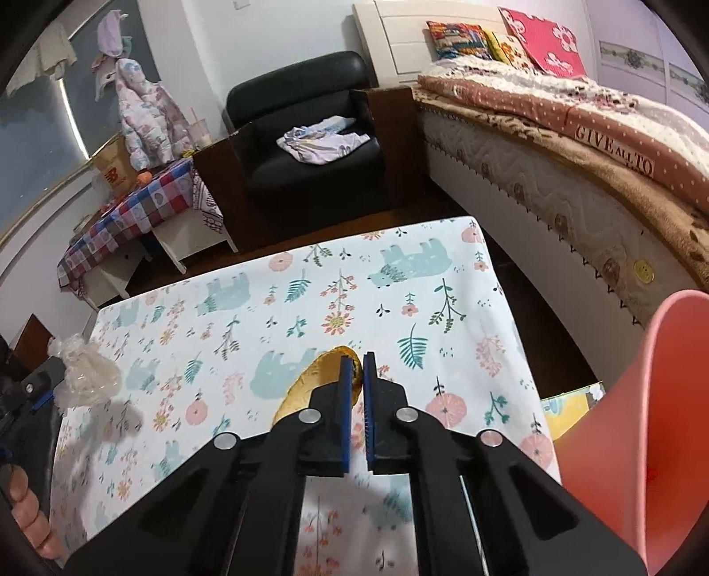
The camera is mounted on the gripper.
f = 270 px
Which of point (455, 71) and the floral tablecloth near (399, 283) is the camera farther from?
Point (455, 71).
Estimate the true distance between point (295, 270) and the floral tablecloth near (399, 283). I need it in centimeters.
Straight line: 9.2 centimeters.
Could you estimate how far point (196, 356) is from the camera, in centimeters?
Estimated at 20.3 centimeters.
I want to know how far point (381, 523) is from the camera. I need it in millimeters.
The depth is 99 millimeters.
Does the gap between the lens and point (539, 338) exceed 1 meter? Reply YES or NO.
NO
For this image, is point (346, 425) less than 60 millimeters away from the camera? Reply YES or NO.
NO
